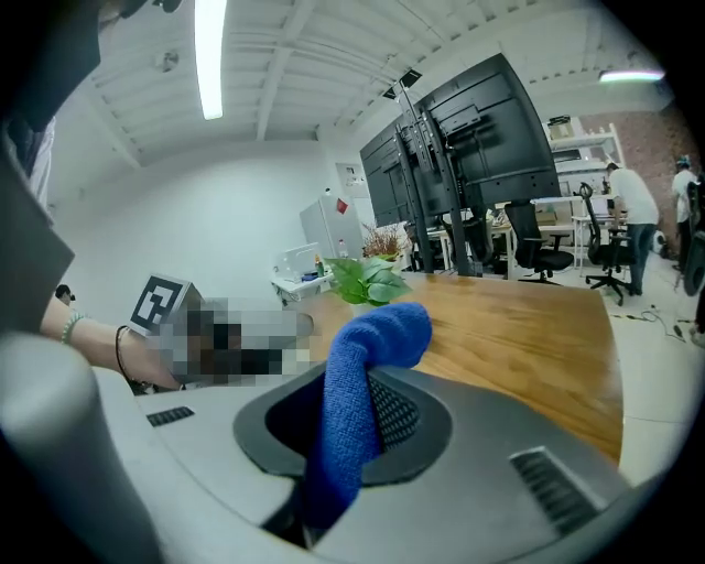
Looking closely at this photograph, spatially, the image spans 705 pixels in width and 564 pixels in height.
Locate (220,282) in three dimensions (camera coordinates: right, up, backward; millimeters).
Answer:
(-1562, -20, -1731)

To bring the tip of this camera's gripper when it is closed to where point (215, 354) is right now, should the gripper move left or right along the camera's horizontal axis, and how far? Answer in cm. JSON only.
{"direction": "left", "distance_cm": 12.6}

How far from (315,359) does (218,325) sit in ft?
0.862

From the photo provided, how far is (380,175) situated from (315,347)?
1.215 m

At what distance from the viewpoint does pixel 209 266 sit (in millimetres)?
1650

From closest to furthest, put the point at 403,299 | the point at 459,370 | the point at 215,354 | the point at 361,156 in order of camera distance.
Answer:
the point at 215,354 → the point at 459,370 → the point at 403,299 → the point at 361,156

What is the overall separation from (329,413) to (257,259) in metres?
2.191

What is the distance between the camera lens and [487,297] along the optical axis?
381 millimetres

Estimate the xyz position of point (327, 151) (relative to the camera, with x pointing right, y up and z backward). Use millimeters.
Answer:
(-326, 1945, -2120)

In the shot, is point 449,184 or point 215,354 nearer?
point 215,354

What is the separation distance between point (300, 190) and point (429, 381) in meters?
2.469

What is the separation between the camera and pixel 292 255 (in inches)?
48.40

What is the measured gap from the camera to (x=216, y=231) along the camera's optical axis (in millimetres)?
1655

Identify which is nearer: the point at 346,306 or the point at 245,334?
the point at 245,334

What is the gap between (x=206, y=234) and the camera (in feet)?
5.242

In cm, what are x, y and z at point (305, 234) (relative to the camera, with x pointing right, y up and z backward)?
(-58.0, 62.1, -212.3)

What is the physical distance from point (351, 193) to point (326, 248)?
1102mm

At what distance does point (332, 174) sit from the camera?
86.39 inches

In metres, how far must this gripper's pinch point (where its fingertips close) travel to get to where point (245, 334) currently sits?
0.097

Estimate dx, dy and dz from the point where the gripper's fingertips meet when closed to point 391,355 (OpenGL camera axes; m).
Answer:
(0.036, 0.002, -0.001)

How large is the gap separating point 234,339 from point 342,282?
21.9 centimetres

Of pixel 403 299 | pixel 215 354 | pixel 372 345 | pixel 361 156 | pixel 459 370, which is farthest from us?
pixel 361 156

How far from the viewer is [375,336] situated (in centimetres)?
10.3

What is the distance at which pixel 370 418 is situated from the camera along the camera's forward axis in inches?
2.78

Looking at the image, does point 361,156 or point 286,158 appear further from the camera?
point 286,158

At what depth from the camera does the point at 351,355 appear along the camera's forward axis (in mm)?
94

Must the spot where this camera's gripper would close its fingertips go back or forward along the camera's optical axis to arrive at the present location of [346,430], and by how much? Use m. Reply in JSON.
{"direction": "back", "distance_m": 0.043}
